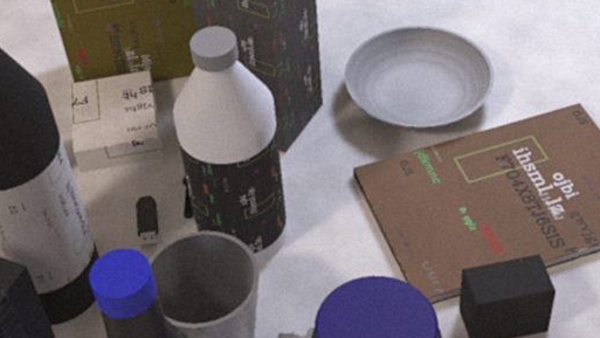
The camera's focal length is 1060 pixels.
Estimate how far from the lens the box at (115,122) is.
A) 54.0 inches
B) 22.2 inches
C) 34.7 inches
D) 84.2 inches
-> C
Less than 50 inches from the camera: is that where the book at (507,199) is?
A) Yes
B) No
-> A
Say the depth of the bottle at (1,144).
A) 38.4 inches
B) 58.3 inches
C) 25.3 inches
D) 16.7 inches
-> C
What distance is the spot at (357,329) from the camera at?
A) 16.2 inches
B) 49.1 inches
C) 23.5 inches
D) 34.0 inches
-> C
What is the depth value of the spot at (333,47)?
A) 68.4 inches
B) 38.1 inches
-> B
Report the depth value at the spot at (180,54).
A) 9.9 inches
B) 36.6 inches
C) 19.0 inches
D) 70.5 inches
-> B
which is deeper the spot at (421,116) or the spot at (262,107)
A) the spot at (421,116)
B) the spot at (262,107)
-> A
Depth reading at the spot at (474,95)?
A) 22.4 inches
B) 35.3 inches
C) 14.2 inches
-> B
